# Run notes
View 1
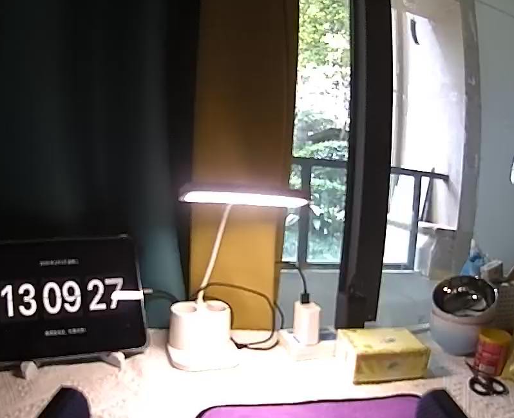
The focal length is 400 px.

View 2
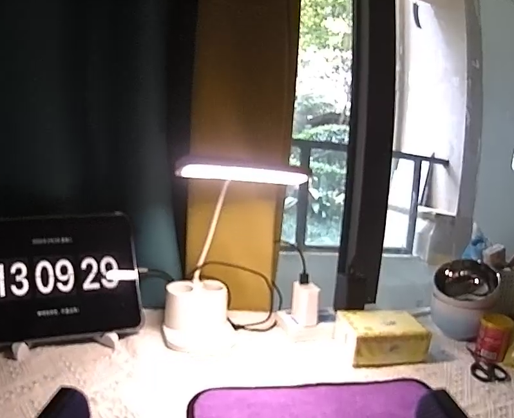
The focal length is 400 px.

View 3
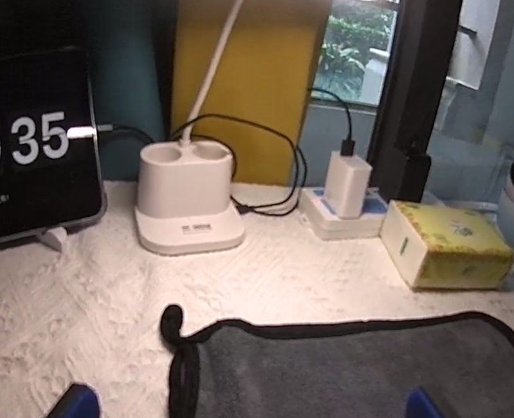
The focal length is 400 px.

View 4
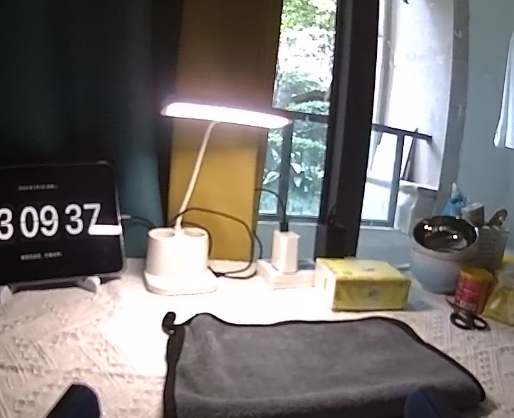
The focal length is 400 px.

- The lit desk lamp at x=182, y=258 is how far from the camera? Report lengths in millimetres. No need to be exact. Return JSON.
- {"estimate_mm": 569}
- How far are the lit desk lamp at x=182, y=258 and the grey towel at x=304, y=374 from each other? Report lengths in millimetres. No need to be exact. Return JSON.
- {"estimate_mm": 283}
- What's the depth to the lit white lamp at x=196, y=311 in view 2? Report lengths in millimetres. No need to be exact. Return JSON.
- {"estimate_mm": 549}
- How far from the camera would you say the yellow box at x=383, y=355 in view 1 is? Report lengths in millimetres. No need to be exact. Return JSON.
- {"estimate_mm": 496}
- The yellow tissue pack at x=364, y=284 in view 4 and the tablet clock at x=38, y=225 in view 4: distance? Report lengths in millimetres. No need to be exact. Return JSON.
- {"estimate_mm": 468}
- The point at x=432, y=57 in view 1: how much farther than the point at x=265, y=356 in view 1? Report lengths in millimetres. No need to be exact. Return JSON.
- {"estimate_mm": 1960}
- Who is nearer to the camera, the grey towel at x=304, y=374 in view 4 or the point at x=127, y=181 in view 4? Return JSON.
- {"estimate": "grey towel at x=304, y=374 in view 4"}
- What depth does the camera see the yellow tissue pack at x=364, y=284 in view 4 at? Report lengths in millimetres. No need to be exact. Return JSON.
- {"estimate_mm": 522}
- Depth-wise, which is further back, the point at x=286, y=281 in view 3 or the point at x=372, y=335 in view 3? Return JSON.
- {"estimate": "point at x=286, y=281 in view 3"}
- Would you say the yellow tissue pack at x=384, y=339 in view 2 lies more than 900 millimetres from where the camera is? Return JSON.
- {"estimate": false}
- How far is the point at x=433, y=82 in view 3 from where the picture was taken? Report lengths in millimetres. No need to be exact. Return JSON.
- {"estimate_mm": 535}
